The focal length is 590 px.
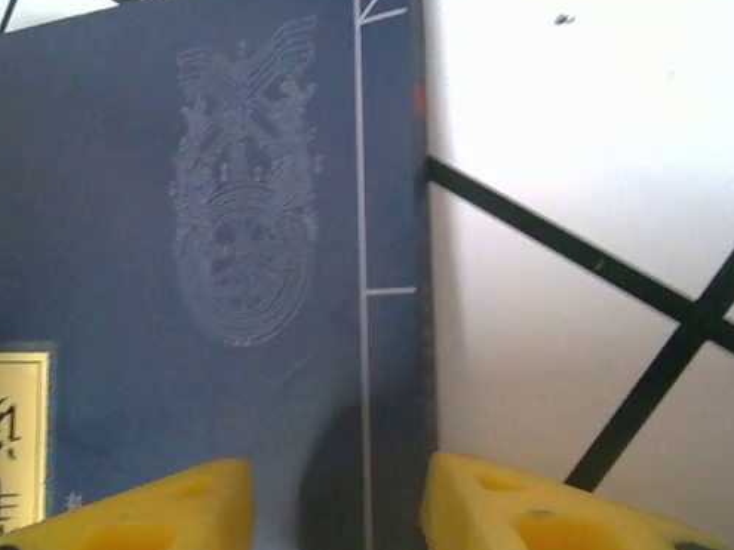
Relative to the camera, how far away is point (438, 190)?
105mm

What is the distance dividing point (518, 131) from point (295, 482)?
7.2 cm

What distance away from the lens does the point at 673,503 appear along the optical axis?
8.5cm

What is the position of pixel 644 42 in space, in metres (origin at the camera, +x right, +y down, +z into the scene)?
(0.042, -0.036, 0.092)

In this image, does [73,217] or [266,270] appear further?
[73,217]

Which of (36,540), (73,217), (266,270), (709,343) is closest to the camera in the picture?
(36,540)

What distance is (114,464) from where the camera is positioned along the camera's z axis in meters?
0.120

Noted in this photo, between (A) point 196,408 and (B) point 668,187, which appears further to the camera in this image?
(A) point 196,408

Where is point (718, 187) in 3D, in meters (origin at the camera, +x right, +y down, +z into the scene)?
(0.050, -0.012, 0.086)

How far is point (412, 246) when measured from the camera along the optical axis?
0.098 meters

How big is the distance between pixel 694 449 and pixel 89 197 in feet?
0.407

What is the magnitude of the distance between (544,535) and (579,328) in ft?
0.108

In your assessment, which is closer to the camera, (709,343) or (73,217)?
(709,343)

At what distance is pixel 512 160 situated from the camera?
0.099m

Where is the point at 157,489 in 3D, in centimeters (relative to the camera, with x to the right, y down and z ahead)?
(-2.8, 2.8, 7.6)

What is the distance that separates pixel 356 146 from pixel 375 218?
14mm

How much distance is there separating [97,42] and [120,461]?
95 mm

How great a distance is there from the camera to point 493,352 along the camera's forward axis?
98 millimetres

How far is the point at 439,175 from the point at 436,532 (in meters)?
0.059

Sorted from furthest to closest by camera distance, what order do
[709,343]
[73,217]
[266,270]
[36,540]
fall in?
[73,217] → [266,270] → [709,343] → [36,540]

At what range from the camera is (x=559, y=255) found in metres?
0.095

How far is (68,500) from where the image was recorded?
123 mm

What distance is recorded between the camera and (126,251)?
4.85 inches
